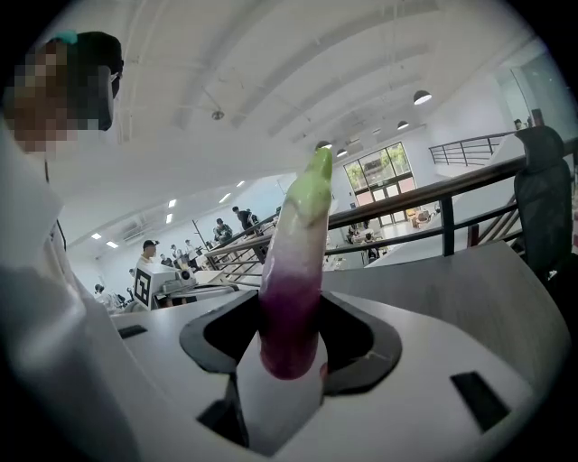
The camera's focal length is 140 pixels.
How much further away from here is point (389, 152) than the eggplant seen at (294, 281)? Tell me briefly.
Something like 5.49 m.
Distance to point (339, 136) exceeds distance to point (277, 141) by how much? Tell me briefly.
by 1.10 m
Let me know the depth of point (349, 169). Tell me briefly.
About 6.48 m from the camera.
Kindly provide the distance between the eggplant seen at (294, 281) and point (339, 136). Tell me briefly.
It comes to 7.20 m.
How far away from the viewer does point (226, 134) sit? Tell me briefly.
I'd say 2.94 m.
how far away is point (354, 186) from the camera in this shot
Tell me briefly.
Maybe 6.66 m.
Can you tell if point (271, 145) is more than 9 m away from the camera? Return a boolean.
False
